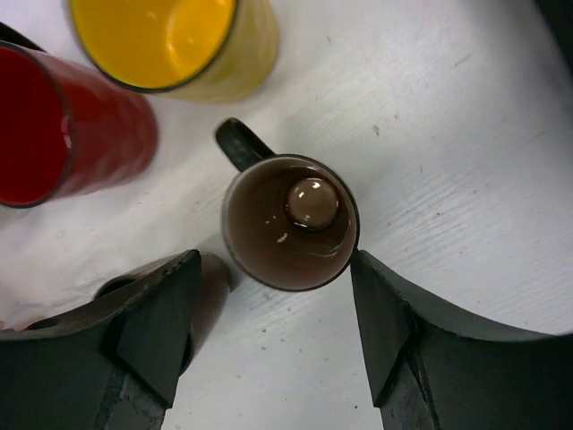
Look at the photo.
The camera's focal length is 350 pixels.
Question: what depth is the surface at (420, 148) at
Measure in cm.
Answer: around 22.2 cm

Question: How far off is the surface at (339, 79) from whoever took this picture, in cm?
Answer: around 22.5 cm

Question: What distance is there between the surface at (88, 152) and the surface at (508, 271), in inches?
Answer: around 10.5 in

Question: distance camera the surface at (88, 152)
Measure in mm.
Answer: around 195 mm

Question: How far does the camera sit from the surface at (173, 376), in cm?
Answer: around 11.6 cm

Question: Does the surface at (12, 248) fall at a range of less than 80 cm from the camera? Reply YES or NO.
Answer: YES

